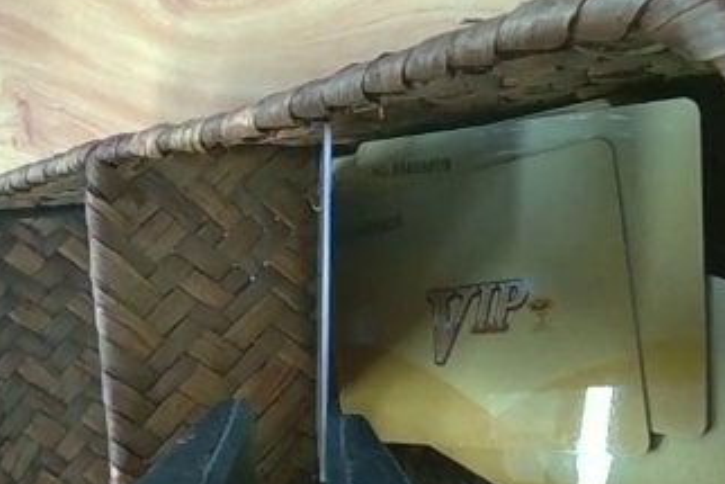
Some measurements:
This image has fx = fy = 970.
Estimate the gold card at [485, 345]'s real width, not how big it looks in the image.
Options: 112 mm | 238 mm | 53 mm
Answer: 53 mm
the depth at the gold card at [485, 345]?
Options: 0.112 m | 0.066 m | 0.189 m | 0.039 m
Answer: 0.189 m
